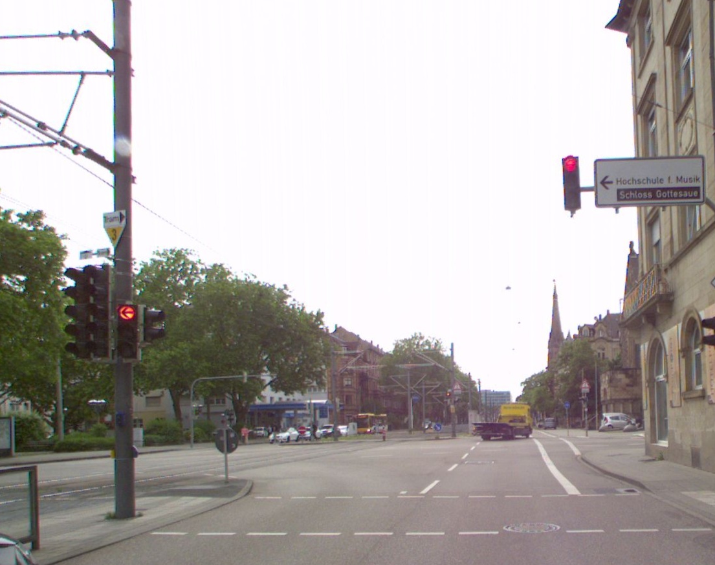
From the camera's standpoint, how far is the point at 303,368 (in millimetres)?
77778

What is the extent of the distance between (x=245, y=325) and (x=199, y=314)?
227 inches

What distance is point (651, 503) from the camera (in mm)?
9221

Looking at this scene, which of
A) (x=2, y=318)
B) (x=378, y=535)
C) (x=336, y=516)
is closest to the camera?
(x=378, y=535)

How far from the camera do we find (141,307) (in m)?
10.7

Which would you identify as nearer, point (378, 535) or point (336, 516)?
point (378, 535)

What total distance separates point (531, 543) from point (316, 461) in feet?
57.3

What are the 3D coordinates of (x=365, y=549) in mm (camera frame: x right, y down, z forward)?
(56, 2973, 6887)

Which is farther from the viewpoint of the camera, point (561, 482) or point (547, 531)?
point (561, 482)

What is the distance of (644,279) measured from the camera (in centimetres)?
1810

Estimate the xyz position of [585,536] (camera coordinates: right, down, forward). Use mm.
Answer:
(2758, 3031, 6945)

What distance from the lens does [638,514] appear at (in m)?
8.27

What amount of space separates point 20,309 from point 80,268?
31557 mm

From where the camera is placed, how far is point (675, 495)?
399 inches

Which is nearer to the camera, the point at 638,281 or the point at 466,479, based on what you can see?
the point at 466,479

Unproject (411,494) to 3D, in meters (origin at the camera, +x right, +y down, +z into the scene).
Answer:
(1.02, 4.09, 11.94)

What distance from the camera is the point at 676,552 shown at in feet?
18.8

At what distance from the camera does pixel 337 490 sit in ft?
43.8

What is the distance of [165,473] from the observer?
20.4 m

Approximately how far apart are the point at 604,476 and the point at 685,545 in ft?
31.0

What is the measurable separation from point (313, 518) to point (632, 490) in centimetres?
639

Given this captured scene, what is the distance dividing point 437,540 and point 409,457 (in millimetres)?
17753

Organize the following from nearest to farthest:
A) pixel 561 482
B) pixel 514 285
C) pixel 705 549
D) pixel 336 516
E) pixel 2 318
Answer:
pixel 705 549 < pixel 336 516 < pixel 561 482 < pixel 514 285 < pixel 2 318
